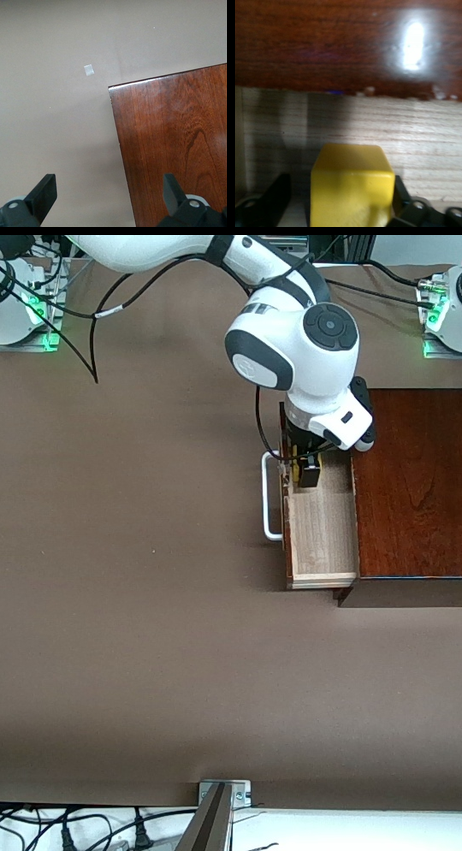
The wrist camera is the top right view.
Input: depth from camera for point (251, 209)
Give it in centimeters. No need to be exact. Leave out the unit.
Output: 10
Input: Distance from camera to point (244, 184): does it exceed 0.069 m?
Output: Yep
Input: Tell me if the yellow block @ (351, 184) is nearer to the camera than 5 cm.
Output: Nope
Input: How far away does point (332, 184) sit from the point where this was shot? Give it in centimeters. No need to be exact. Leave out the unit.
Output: 11
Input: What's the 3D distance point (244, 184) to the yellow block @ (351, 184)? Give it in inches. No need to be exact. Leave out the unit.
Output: 4
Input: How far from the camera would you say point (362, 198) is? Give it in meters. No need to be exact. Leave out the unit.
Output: 0.11
